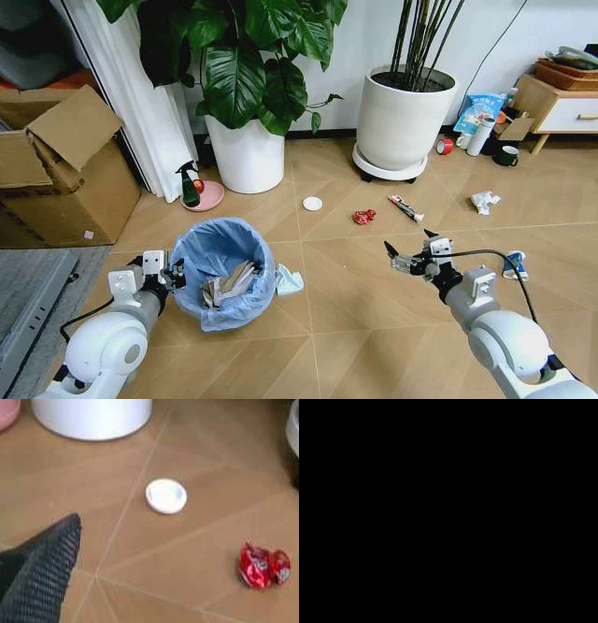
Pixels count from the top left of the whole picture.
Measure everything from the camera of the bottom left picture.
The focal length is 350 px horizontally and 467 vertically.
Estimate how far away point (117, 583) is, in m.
0.647
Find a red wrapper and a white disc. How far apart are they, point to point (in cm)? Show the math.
Red wrapper: pixel (264, 566), depth ≈ 66.0 cm
White disc: pixel (167, 495), depth ≈ 80.1 cm
Gap across the image ≈ 22.1 cm
Depth gap = 80.1 − 66.0 = 14.1 cm
Straight-line distance = √(gap across the image² + depth gap²) = √(22.1² + 14.1²) = 26.2 cm
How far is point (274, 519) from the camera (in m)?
0.824
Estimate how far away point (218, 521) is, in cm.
79.4
